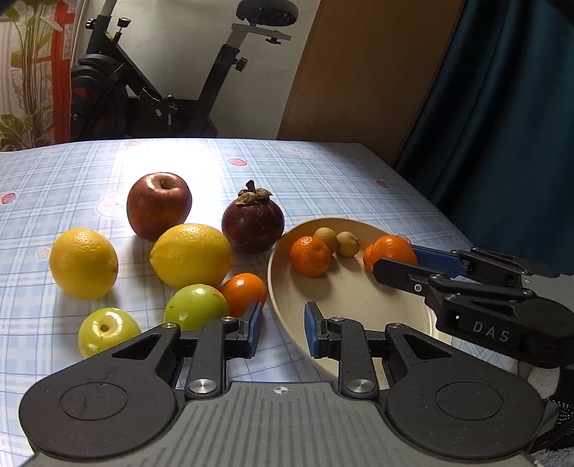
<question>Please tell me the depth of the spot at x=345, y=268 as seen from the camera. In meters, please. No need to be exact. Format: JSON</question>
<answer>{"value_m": 0.27}</answer>
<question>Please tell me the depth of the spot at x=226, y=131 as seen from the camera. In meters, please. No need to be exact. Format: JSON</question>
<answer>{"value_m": 1.22}</answer>
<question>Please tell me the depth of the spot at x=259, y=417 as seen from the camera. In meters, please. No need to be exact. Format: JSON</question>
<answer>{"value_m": 0.05}</answer>
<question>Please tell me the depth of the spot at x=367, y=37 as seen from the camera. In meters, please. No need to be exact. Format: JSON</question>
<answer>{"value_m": 0.44}</answer>
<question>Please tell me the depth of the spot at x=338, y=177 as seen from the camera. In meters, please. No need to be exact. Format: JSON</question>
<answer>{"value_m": 0.43}</answer>
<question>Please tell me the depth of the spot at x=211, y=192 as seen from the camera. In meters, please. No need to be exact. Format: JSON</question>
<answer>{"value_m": 0.31}</answer>
